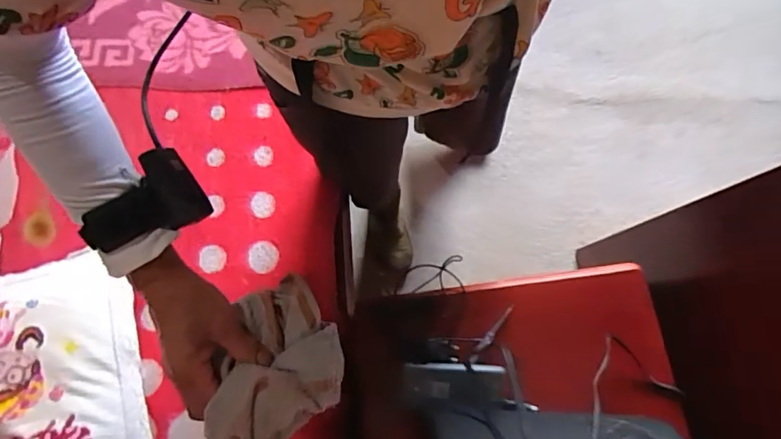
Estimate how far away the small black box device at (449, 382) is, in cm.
71.7
